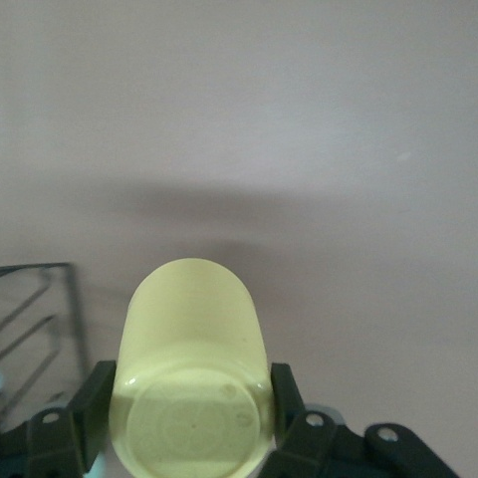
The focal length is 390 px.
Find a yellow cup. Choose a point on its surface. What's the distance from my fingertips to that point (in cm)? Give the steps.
Where the fingertips would meet: at (196, 380), depth: about 16.4 cm
Yellow cup: at (191, 417), depth: about 13.0 cm
Forward = object depth - fingertip depth = 13.0 - 16.4 = -3.4 cm
Right of the fingertips: about 0.1 cm
Down from the fingertips: about 0.0 cm
Distance = sqrt(forward^2 + right^2 + down^2) = sqrt((-3.4)^2 + 0.1^2 + 0.0^2) = 3.4 cm
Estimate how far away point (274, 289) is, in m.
0.387
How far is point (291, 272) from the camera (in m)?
0.382
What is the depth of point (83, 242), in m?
0.392
